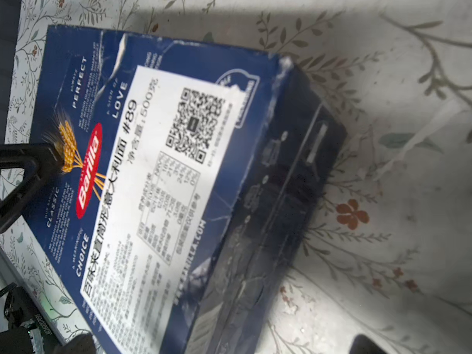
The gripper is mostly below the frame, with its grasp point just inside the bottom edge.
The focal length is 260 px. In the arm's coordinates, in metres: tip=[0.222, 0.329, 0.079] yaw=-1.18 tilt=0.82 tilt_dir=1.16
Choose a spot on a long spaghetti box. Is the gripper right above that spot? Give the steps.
Long spaghetti box: at (197, 137)
Going straight down, the gripper lands at: (289, 304)
Gap right in the image ≈ -0.001 m
Gap up in the image ≈ 0.072 m
Image right, in the arm's axes = (cos(yaw), sin(yaw)) = (cos(-1.18), sin(-1.18)) = (0.381, -0.925)
Image up, in the arm's axes = (-sin(yaw), cos(yaw)) = (0.925, 0.381)
Move = gap right × image right + gap up × image up = -0.001 × (0.381, -0.925) + 0.072 × (0.925, 0.381) = (0.066, 0.028) m
Goal = tip + move = (0.222, 0.329) + (0.066, 0.028) = (0.288, 0.357) m
Length of the move = √(0.066² + 0.028²) = 0.072 m
Lined up (within 0.02 m)? 0.072 ≥ 0.02, so no
